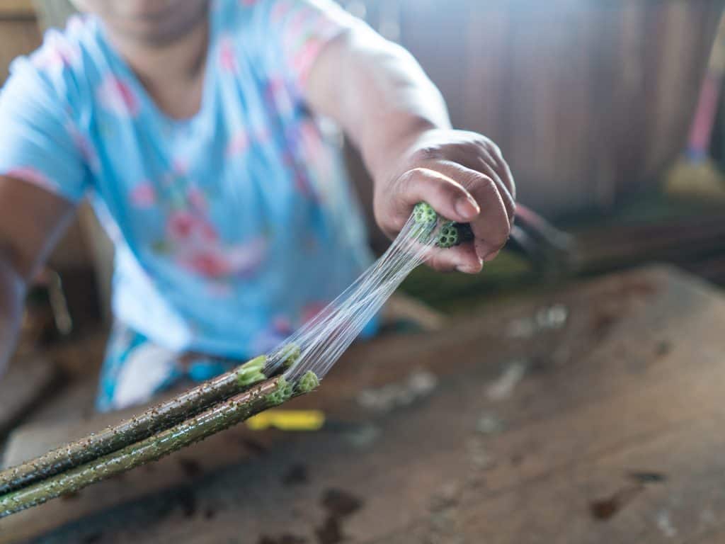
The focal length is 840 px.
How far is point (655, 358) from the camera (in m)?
0.998
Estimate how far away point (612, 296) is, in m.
1.150
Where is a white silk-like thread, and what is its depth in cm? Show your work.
Location: (355, 305)
Opposite edges: (267, 375), (440, 219)
Apparent span = sqrt((440 - 267)^2 + (375 - 219)^2) = 233 px
Real span ≈ 15.4 cm
Depth = focal length * real span / apparent span = 840 * 15.4 / 233 = 55.5 cm
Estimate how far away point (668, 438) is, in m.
0.839
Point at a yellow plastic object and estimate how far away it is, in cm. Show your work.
Location: (288, 420)
Opposite edges: (246, 421), (324, 419)
Apparent span = sqrt((324 - 246)^2 + (421 - 419)^2) = 78 px
Real span ≈ 8.3 cm
Depth = focal length * real span / apparent span = 840 * 8.3 / 78 = 89.4 cm
